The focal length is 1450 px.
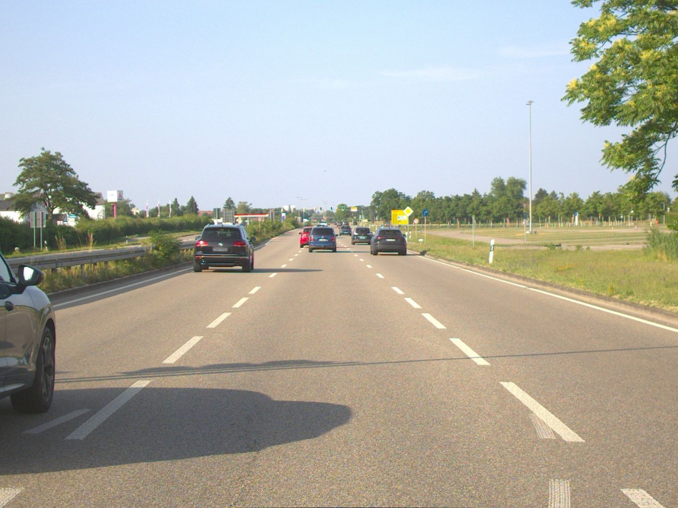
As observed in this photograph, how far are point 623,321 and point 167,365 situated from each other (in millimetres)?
10732

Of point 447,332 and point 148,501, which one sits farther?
point 447,332

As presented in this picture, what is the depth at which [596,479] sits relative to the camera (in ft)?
29.4

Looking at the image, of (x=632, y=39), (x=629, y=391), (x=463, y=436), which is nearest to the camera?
(x=463, y=436)

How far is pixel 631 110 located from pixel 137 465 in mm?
27143

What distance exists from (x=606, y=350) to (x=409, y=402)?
21.6 ft

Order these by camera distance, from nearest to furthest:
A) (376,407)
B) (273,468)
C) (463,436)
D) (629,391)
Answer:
1. (273,468)
2. (463,436)
3. (376,407)
4. (629,391)

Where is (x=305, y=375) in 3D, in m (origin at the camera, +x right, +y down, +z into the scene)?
(-0.35, 1.26, 15.12)

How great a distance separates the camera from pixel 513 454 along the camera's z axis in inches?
391

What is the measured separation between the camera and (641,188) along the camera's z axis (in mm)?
38574

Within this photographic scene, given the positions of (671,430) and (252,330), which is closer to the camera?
(671,430)

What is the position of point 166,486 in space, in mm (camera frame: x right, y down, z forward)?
(-1011, 1358, 8538)

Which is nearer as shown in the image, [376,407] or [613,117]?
[376,407]

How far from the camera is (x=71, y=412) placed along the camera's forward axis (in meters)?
12.0

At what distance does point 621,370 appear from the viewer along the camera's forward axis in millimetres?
15991

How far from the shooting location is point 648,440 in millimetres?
10720

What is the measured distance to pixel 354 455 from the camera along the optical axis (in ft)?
32.3

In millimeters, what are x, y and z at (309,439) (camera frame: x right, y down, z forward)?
(-212, 1338, 10555)

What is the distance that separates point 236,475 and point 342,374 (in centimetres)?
630

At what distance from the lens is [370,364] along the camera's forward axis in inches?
647

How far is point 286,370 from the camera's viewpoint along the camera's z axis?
15.7 meters

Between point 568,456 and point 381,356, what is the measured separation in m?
7.66

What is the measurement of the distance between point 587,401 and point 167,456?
4.84 metres
